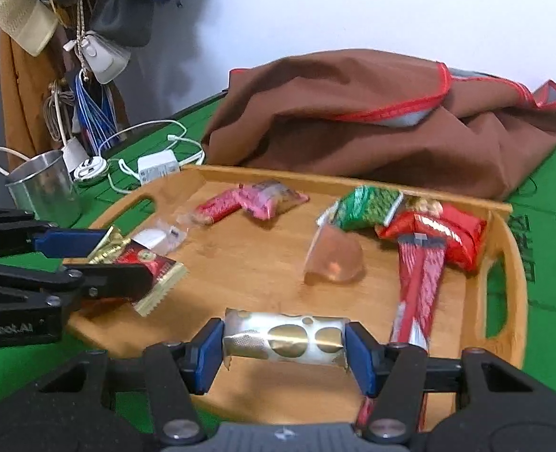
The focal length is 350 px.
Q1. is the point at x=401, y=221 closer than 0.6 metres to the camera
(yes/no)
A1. yes

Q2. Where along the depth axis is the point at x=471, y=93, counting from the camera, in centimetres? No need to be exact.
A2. around 37 centimetres

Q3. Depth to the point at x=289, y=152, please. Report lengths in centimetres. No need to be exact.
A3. around 38 centimetres

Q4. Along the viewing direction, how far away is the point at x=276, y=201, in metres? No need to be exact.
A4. around 0.33 metres

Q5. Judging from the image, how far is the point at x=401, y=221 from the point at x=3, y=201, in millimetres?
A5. around 1323 millimetres

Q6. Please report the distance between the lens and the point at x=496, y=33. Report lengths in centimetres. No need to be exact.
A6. around 55 centimetres

